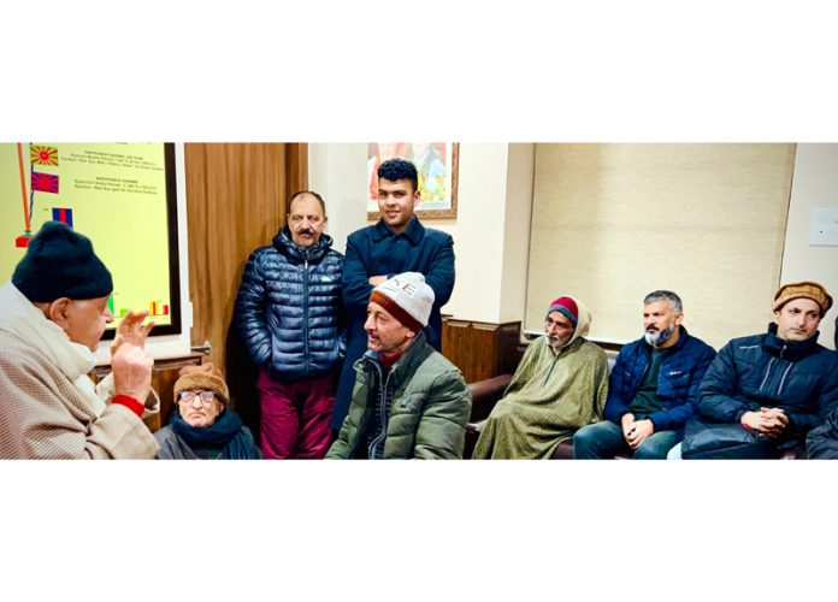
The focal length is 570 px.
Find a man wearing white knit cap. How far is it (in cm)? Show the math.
Location: (403, 383)
Edge pixels: (401, 275), (403, 458)
Size in pixels = sqrt((403 - 401)^2 + (458 - 275)^2) = 183 px
True size: about 75.3 cm
Distance from the camera = focal length * true size / size in pixels = 570 * 75.3 / 183 = 234.5 cm
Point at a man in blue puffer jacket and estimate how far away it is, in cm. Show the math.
Location: (295, 330)
Edge pixels: (293, 455), (297, 193)
Size in pixels = sqrt((297 - 293)^2 + (455 - 193)^2) = 262 px
True size: about 113.4 cm
Distance from the camera = focal length * true size / size in pixels = 570 * 113.4 / 262 = 246.7 cm
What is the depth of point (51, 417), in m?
2.07
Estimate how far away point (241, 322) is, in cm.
248.6
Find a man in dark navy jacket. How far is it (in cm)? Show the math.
Location: (391, 260)
Edge pixels: (338, 429), (415, 169)
Size in pixels = sqrt((415 - 338)^2 + (429 - 169)^2) = 271 px
True size: about 114.9 cm
Distance from the camera = focal length * true size / size in pixels = 570 * 114.9 / 271 = 241.7 cm
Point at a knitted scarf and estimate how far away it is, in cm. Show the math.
Location: (217, 436)
Edge pixels: (171, 423), (254, 449)
Size in pixels = sqrt((254 - 171)^2 + (449 - 423)^2) = 87 px
True size: about 37.6 cm
Distance from the camera = focal length * true size / size in pixels = 570 * 37.6 / 87 = 246.3 cm
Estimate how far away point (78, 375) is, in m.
2.17
